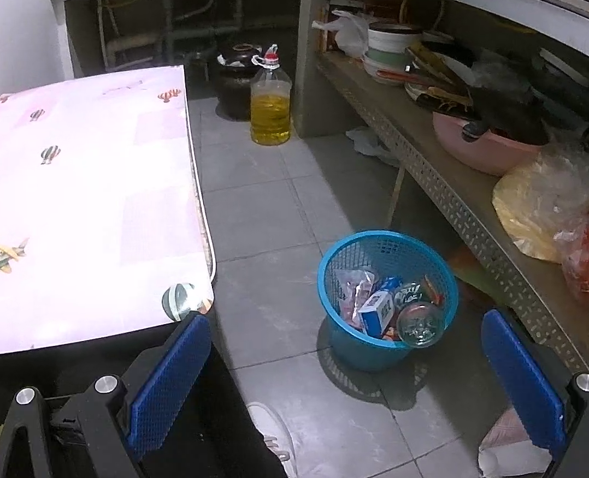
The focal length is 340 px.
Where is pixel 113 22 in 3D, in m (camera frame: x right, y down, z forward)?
(-0.990, -1.076, 1.280)

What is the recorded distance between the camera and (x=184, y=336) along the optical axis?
0.099 metres

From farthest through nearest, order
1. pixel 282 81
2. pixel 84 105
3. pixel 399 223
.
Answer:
pixel 282 81
pixel 399 223
pixel 84 105

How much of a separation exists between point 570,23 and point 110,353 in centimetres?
48.3

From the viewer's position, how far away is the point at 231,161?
47.03 inches

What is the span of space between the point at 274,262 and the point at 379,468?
56.1 centimetres

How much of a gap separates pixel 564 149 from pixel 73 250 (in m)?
0.661

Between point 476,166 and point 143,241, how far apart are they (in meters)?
0.550

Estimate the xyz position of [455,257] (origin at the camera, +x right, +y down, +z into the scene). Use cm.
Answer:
(37.0, 4.6, 71.2)

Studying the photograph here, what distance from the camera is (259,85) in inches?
44.78

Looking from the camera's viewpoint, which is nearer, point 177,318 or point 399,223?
point 177,318

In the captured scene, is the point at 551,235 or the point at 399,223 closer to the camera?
the point at 551,235

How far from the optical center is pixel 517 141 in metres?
0.456

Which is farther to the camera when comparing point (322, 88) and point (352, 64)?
point (322, 88)

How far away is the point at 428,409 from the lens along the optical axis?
1.967 feet

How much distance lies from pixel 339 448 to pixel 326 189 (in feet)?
2.567

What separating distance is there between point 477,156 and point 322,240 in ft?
1.647

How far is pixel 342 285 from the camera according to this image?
0.628 metres

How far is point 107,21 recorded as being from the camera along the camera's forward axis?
1.265 m

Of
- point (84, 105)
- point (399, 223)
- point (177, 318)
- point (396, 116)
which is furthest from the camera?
point (399, 223)

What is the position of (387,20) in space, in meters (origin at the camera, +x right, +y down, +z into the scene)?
(0.300, -0.768, 0.964)

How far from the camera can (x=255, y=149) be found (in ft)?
4.119

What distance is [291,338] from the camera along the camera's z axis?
730 millimetres
